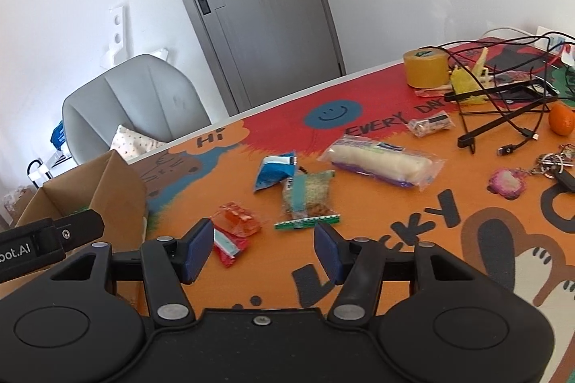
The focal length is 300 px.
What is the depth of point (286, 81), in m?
2.018
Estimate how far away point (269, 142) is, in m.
0.456
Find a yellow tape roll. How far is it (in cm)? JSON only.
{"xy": [426, 66], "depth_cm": 41.6}
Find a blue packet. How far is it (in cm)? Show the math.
Pixel: (274, 170)
Edges: (257, 175), (296, 163)
Size in the image = √((296 - 257)² + (175 - 163)²) = 41 px
True size ≈ 4.8 cm
Depth = focal length · true size / size in the image = 300 · 4.8 / 41 = 35.1 cm
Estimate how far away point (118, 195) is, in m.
0.308
